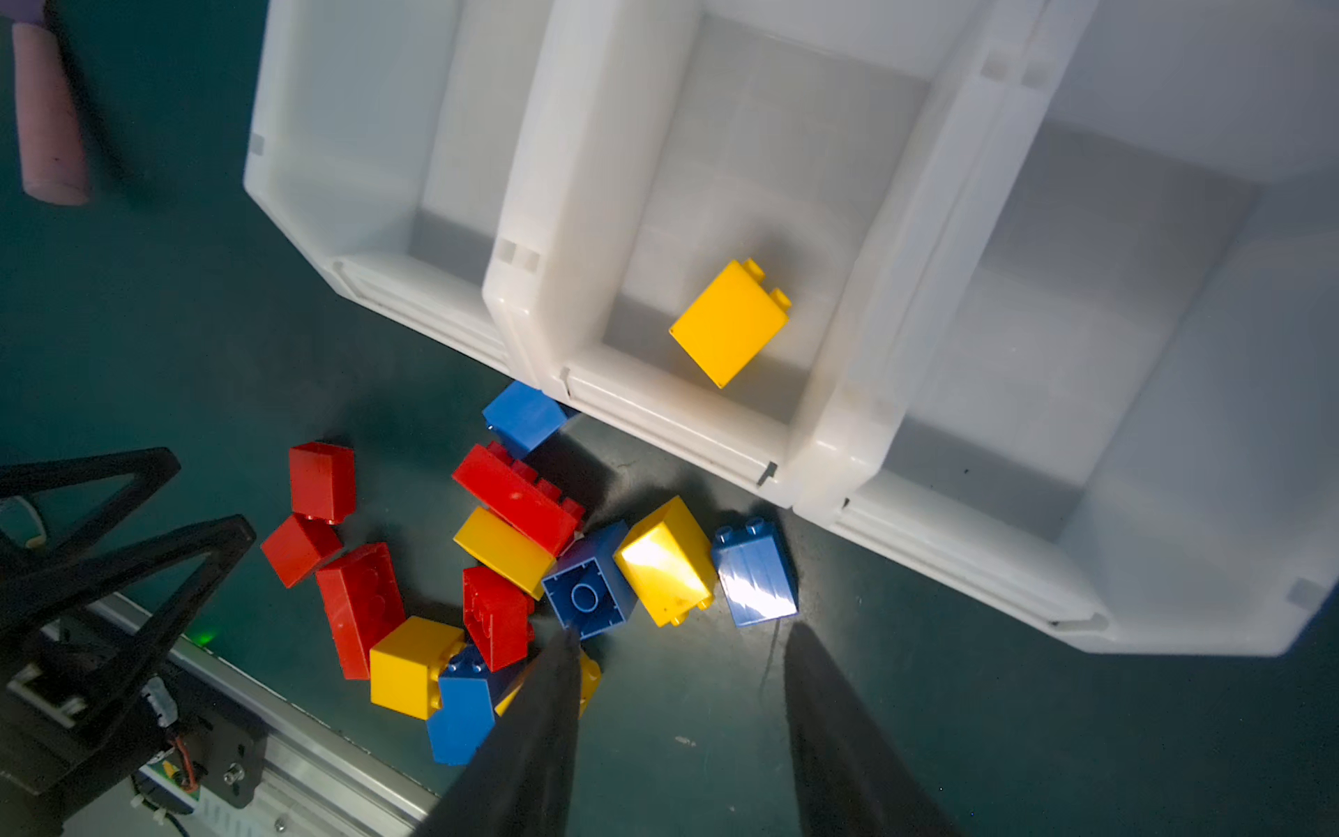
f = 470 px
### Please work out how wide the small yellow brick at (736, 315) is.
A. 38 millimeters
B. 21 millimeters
A. 38 millimeters

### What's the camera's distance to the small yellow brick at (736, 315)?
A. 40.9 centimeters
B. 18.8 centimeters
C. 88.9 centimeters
B. 18.8 centimeters

